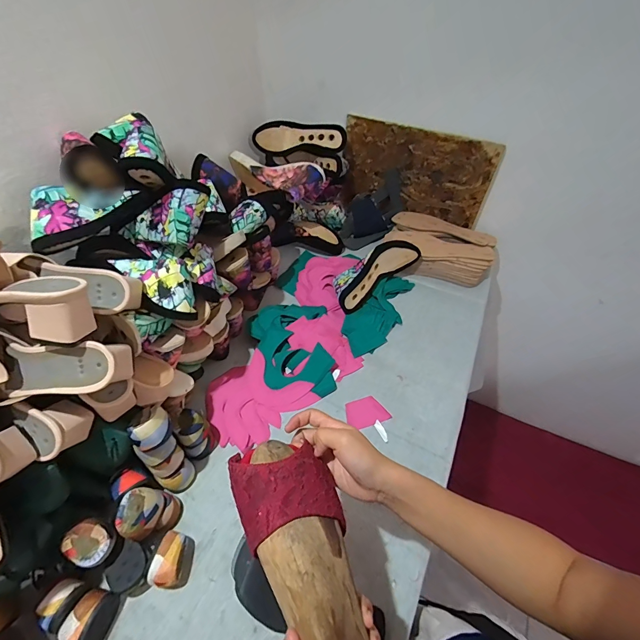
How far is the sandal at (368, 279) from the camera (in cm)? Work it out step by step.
Edge pixels: (340, 307), (417, 246)
Physical span ~ 22.1 cm
Span in pixels = sqrt((417 - 340)**2 + (307 - 246)**2) = 98 px
Focal length ~ 350 px
Depth = focal length * physical span / span in pixels = 350 * 22.1 / 98 = 78.9 cm
